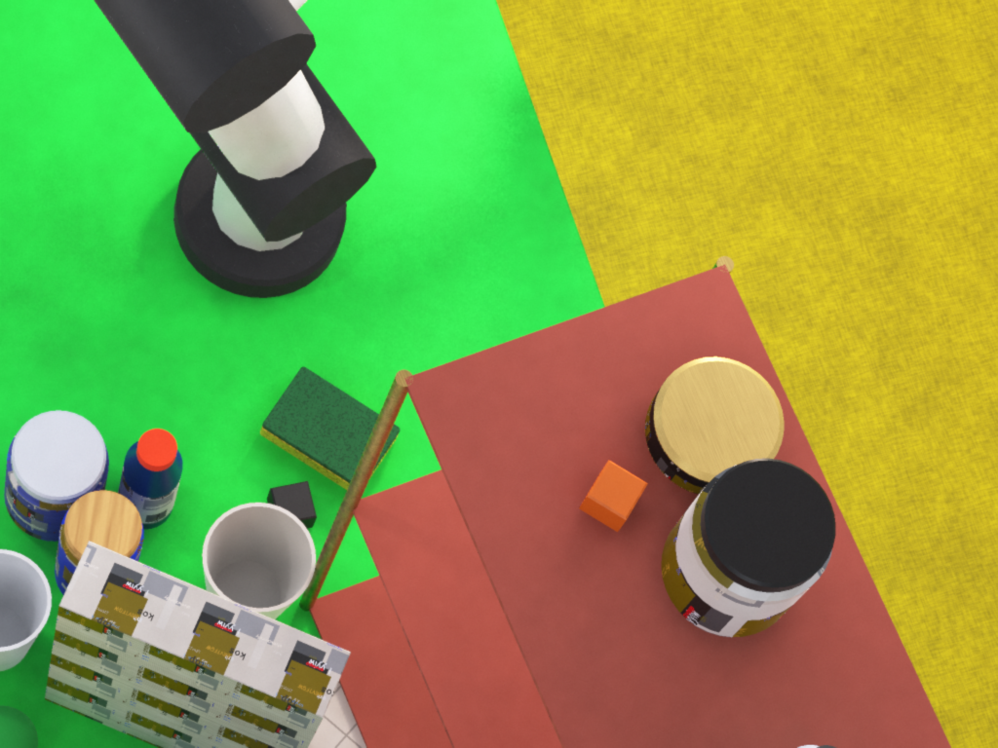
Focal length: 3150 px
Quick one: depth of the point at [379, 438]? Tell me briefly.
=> Maybe 2.10 metres.
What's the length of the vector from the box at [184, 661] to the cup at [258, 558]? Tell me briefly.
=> ~0.31 metres
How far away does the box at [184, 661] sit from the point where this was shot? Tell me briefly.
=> Roughly 2.20 metres.
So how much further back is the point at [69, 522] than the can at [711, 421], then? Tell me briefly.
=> by 0.38 metres
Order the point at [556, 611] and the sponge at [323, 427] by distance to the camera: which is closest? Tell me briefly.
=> The point at [556, 611] sits closer.
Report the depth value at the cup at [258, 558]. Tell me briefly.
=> It's 2.51 metres away.
